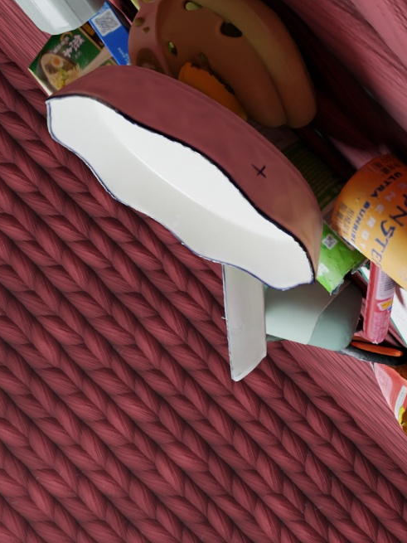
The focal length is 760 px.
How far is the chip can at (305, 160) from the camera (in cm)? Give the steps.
Edges: (196, 61), (346, 280)
Physical size parallel to the image plane ≈ 20.5 cm
Size in pixels = √((346 - 196)² + (280 - 61)²) = 265 px
Distance from the camera = focal length · physical size / size in pixels = 760 · 20.5 / 265 = 58.8 cm
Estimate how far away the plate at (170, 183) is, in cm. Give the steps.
Edges: (51, 95), (314, 279)
Physical size parallel to the image plane ≈ 21.0 cm
Size in pixels = √((314 - 51)² + (279 - 95)²) = 321 px
Distance from the camera = focal length · physical size / size in pixels = 760 · 21.0 / 321 = 49.7 cm
